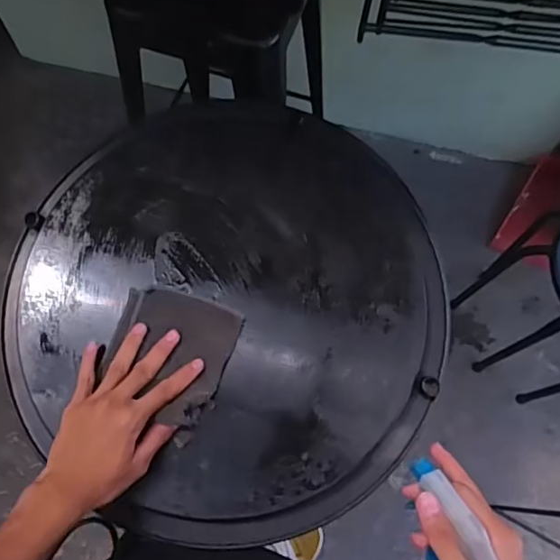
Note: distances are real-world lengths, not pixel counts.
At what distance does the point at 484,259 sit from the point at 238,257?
1.125 m

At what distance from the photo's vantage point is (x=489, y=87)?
58.14 inches

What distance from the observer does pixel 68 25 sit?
4.684 feet

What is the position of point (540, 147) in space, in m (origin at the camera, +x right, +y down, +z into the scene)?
(0.685, -0.353, 1.520)

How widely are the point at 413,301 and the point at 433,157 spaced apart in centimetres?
119.4

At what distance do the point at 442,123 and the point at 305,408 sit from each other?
4.124ft

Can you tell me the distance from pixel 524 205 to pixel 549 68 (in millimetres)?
349

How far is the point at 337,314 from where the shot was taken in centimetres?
55.6

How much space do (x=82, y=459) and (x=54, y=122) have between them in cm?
137.7

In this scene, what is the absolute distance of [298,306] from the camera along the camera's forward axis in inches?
21.93

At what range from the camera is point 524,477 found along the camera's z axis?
1402mm

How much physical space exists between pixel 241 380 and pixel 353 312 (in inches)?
5.12

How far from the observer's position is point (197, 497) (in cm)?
51.1

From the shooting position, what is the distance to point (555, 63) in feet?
4.506

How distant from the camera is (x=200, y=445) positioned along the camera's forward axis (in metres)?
0.523

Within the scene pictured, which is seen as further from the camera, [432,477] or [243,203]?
[243,203]

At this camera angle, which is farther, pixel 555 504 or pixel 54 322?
pixel 555 504

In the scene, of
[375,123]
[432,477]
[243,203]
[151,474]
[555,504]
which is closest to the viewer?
[432,477]

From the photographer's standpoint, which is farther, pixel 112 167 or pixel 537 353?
pixel 537 353

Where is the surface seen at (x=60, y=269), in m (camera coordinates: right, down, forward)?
(-0.233, -0.011, 0.565)

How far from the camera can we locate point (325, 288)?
560 mm

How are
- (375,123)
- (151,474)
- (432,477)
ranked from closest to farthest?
(432,477)
(151,474)
(375,123)

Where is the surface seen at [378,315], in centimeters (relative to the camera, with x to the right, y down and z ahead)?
(9.5, 3.4, 55.3)
